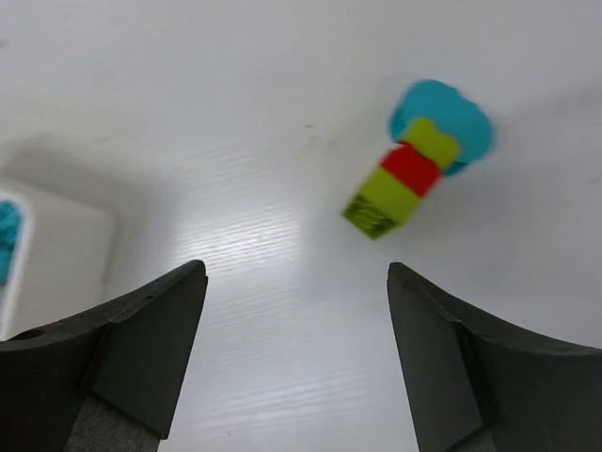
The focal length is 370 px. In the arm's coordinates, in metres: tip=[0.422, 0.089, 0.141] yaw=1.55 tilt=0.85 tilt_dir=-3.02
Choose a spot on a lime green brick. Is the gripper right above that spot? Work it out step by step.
Lime green brick: at (437, 146)
Where the gripper would land: (329, 243)
Gap right in the image ~ 0.067 m
Gap up in the image ~ 0.060 m
Image right, in the arm's axes = (cos(yaw), sin(yaw)) = (cos(1.55), sin(1.55)) = (0.021, 1.000)
Image up, in the arm's axes = (-sin(yaw), cos(yaw)) = (-1.000, 0.021)
Move = gap right * image right + gap up * image up = 0.067 * (0.021, 1.000) + 0.060 * (-1.000, 0.021) = (-0.059, 0.068) m
Goal = tip + move = (0.422, 0.089) + (-0.059, 0.068) = (0.363, 0.157) m
Length of the move = sqrt((-0.059)**2 + 0.068**2) = 0.090 m
Lined up (within 0.02 m)? 0.090 >= 0.02, so no
